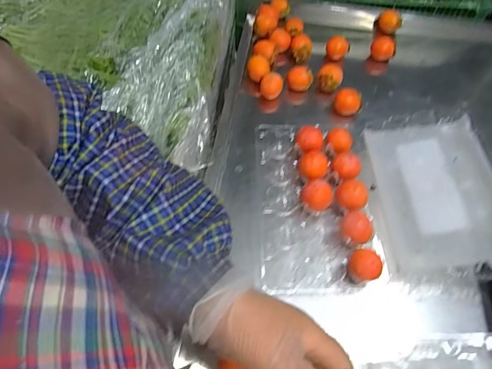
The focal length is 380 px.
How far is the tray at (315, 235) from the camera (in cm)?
50.7
